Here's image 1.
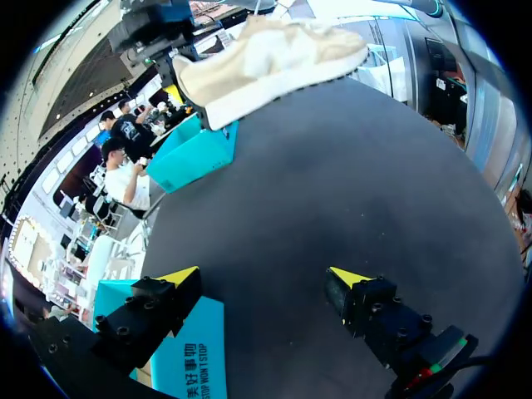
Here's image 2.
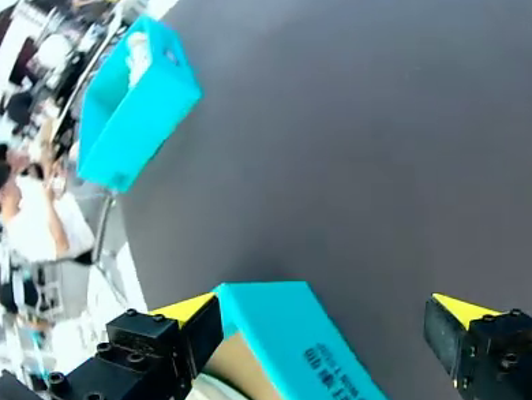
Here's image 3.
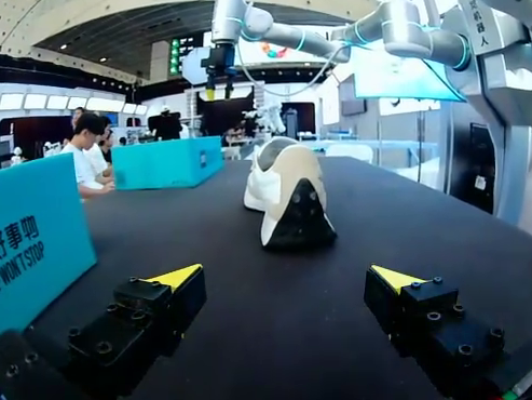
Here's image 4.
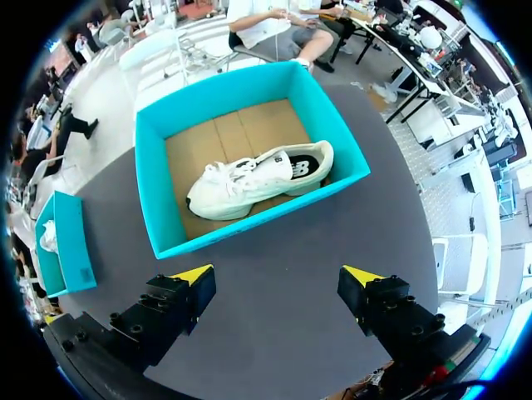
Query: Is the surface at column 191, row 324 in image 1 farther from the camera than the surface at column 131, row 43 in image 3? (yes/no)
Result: no
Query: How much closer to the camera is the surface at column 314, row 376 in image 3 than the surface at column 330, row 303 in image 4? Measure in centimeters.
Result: 24.9 cm
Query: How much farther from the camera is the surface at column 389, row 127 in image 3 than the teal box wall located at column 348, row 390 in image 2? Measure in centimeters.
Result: 393.2 cm
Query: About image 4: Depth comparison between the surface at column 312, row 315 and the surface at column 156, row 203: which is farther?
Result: the surface at column 312, row 315
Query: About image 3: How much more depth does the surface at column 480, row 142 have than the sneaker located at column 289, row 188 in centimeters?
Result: around 96.9 cm
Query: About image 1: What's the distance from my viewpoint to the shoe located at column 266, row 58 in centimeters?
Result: around 14.6 cm
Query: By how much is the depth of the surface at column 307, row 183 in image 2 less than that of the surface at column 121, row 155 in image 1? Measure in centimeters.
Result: 79.5 cm
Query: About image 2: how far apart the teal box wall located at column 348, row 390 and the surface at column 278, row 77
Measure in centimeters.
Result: around 44.7 cm
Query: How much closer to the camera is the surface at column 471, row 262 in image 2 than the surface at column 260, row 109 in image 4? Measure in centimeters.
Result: 17.4 cm
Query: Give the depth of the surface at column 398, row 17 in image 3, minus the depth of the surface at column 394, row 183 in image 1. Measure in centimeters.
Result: 11.4 cm
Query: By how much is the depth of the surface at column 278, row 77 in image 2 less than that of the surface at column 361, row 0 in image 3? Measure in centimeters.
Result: 334.8 cm
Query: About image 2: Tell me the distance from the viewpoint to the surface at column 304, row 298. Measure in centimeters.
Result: around 31.5 cm
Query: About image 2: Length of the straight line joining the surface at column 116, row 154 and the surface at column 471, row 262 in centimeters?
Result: around 63.9 cm
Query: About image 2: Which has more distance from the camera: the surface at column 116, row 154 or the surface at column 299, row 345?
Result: the surface at column 116, row 154
